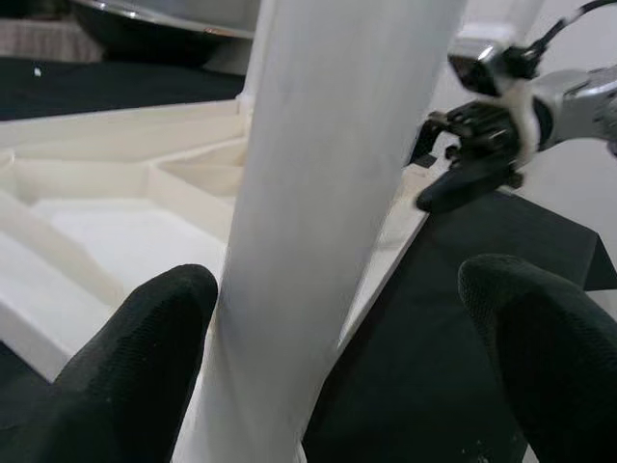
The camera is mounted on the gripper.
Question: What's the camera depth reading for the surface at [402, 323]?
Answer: ~12.5 in

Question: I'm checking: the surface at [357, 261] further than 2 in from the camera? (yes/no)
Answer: Yes

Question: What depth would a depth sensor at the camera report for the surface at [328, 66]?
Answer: ~2.6 in

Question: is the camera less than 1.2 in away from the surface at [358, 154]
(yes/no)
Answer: No

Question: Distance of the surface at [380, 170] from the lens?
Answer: ~2.9 in

